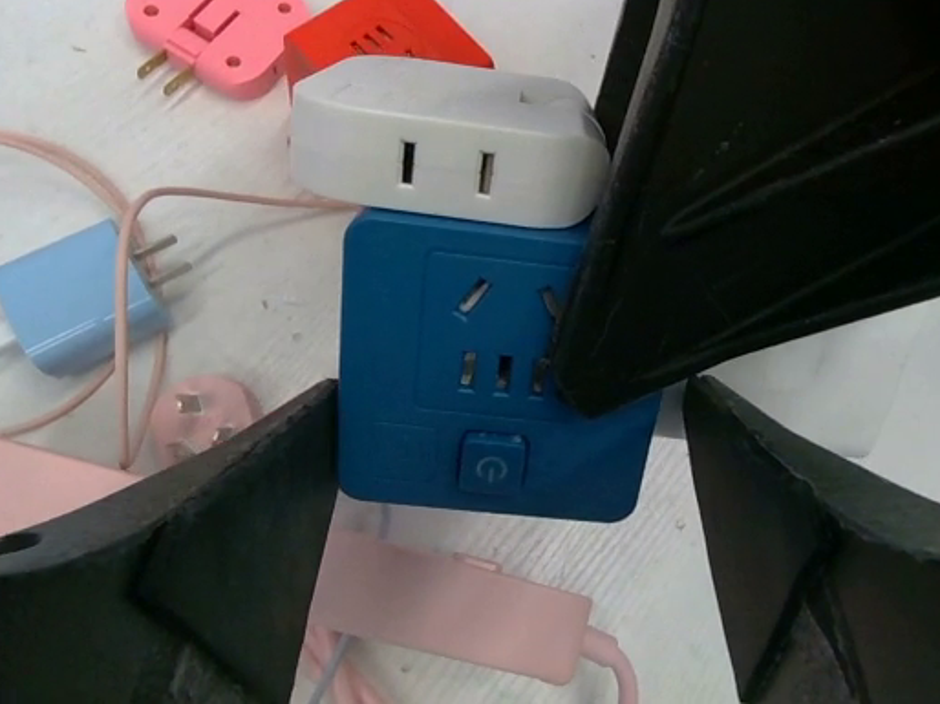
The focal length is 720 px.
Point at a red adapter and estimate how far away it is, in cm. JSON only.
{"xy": [390, 22], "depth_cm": 27.8}
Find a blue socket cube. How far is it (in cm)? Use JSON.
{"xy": [483, 373], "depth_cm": 12.7}
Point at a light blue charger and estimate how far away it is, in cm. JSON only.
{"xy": [72, 317], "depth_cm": 24.0}
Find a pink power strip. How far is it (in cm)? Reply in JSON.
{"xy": [447, 602], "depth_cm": 21.4}
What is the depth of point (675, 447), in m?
0.317
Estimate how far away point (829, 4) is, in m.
0.093
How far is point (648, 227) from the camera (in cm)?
10.9
